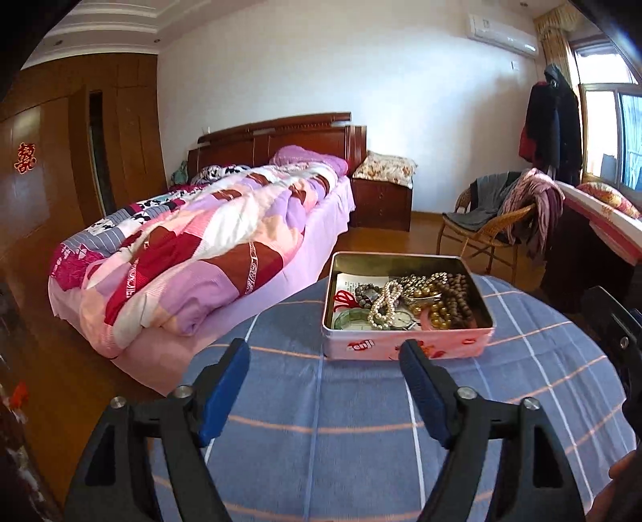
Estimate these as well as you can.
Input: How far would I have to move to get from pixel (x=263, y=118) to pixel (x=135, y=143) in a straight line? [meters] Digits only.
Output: 1.77
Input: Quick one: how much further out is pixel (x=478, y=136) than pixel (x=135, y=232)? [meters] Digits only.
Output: 0.90
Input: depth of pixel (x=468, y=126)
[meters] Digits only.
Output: 1.77
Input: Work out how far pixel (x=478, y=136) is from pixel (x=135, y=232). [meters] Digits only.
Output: 2.82
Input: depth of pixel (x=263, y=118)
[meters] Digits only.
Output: 2.20
